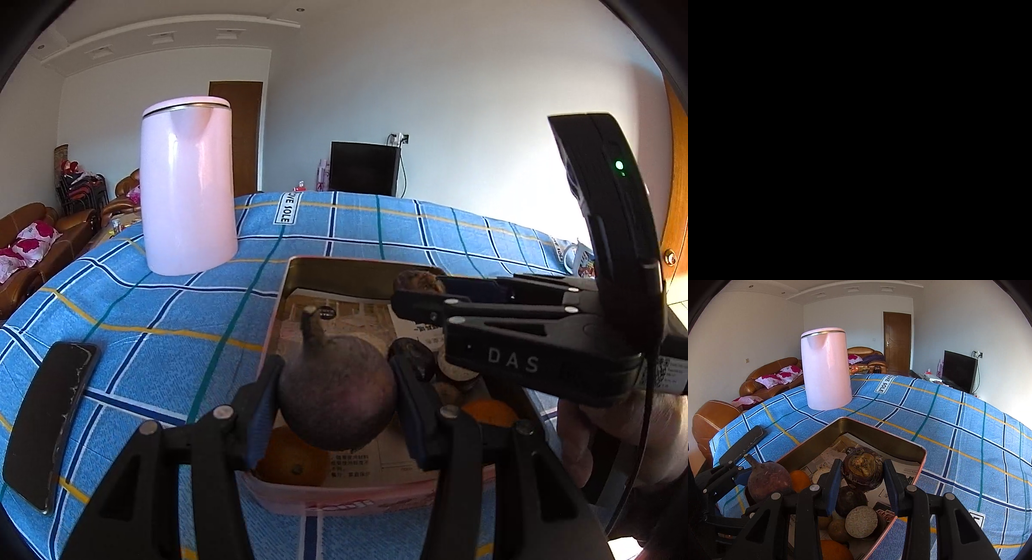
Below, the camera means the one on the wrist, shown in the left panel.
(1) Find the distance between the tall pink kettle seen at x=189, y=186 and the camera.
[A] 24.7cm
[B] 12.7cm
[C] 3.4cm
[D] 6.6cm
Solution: [A] 24.7cm
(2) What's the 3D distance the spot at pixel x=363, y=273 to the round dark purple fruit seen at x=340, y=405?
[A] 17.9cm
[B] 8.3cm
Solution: [A] 17.9cm
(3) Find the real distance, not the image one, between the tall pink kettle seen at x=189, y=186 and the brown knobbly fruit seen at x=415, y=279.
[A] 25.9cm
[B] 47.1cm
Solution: [A] 25.9cm
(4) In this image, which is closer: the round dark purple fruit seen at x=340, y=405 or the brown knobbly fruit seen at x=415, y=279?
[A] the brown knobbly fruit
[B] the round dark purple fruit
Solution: [B] the round dark purple fruit
